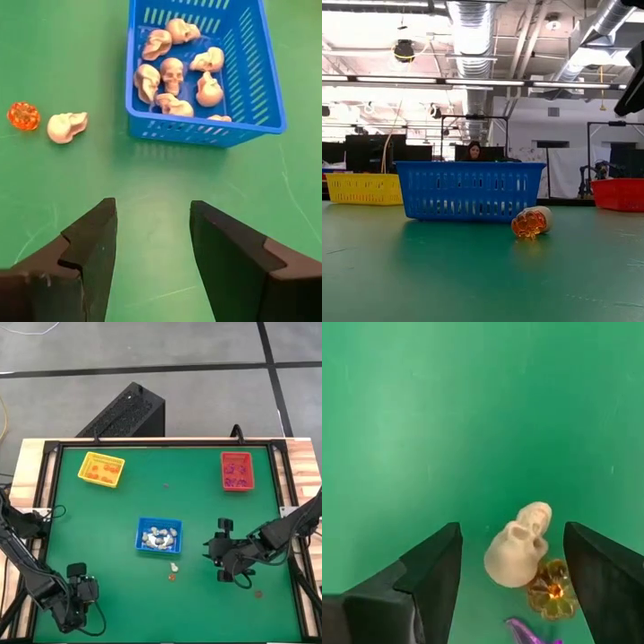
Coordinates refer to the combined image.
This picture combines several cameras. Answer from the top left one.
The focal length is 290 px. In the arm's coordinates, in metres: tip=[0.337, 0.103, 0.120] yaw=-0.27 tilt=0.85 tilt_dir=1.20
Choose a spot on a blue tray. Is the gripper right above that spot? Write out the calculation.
Blue tray: at (251, 85)
Going straight down, the gripper lands at: (124, 258)
Offset right in the image ≈ 0.100 m
Offset up in the image ≈ 0.133 m
Image right, in the arm's axes = (cos(yaw), sin(yaw)) = (cos(-0.27), sin(-0.27)) = (0.964, -0.267)
Image up, in the arm's axes = (-sin(yaw), cos(yaw)) = (0.267, 0.964)
Move = offset right × image right + offset up × image up = 0.100 × (0.964, -0.267) + 0.133 × (0.267, 0.964) = (0.132, 0.102) m
New position = tip + move = (0.337, 0.103) + (0.132, 0.102) = (0.469, 0.205) m
Length of the move = √(0.132² + 0.102²) = 0.167 m
Lined up (within 0.02 m)? 0.167 ≥ 0.02, so no
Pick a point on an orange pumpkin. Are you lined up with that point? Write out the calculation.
Orange pumpkin: at (24, 116)
Going straight down, the gripper lands at: (124, 258)
Offset right in the image ≈ -0.082 m
Offset up in the image ≈ 0.101 m
Image right, in the arm's axes = (cos(yaw), sin(yaw)) = (cos(-0.27), sin(-0.27)) = (0.964, -0.267)
Image up, in the arm's axes = (-sin(yaw), cos(yaw)) = (0.267, 0.964)
Move = offset right × image right + offset up × image up = -0.082 × (0.964, -0.267) + 0.101 × (0.267, 0.964) = (-0.052, 0.119) m
New position = tip + move = (0.337, 0.103) + (-0.052, 0.119) = (0.285, 0.222) m
Length of the move = √((-0.052)² + 0.119²) = 0.130 m
Lined up (within 0.02 m)? 0.130 ≥ 0.02, so no
